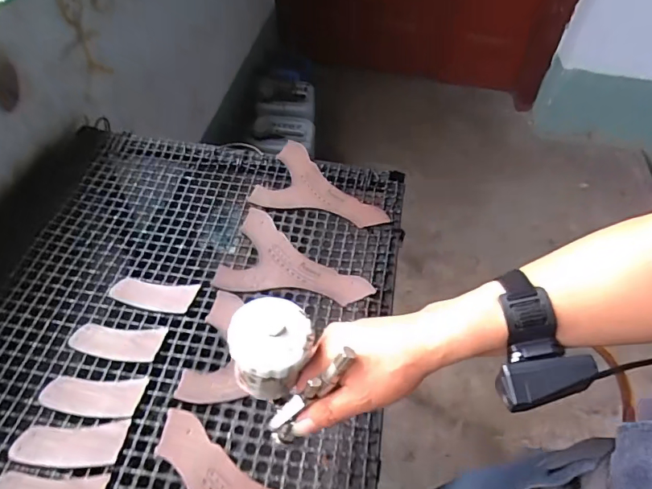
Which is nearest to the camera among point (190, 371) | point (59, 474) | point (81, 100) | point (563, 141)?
point (59, 474)

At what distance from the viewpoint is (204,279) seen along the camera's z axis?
0.663m

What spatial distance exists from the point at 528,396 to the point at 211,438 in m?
0.348

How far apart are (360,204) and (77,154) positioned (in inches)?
19.04

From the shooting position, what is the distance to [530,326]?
35.2 centimetres

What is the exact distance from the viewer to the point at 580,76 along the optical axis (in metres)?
2.071

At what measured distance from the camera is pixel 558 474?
37.5 centimetres

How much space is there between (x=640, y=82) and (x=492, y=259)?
1097mm

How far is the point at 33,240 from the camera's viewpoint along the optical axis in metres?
0.679

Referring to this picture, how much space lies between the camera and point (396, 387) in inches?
14.50

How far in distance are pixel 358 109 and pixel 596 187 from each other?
3.404 feet

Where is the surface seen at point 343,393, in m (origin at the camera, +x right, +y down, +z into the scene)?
(0.014, 0.120, 0.375)

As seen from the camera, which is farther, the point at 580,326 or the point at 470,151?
the point at 470,151

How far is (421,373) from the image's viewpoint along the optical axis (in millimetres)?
368

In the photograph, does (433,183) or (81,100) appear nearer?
(81,100)

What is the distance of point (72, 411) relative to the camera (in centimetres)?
53.4

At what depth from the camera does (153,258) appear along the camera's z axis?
0.686 m

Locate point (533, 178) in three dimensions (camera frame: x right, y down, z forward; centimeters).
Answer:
(86.7, -27.8, 195.1)

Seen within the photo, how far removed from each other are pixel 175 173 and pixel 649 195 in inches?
78.04

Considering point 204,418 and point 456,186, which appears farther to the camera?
point 456,186

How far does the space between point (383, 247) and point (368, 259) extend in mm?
33

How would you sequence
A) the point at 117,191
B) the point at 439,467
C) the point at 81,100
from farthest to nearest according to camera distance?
the point at 439,467 → the point at 81,100 → the point at 117,191

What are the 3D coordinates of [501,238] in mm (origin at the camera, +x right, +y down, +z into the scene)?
(658, -23, 1751)
